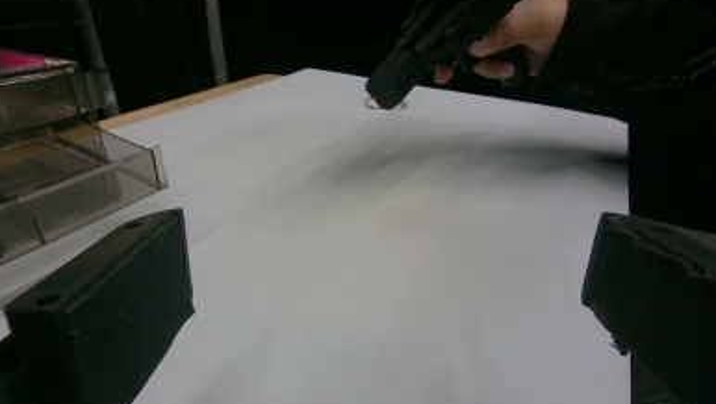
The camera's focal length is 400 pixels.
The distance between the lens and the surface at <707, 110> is thirteen inches.
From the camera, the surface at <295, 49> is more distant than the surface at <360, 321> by thirty inches.
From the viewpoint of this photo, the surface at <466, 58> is thirteen inches away.
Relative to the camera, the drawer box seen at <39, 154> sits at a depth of ten inches.
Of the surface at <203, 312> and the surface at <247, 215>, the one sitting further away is the surface at <247, 215>.
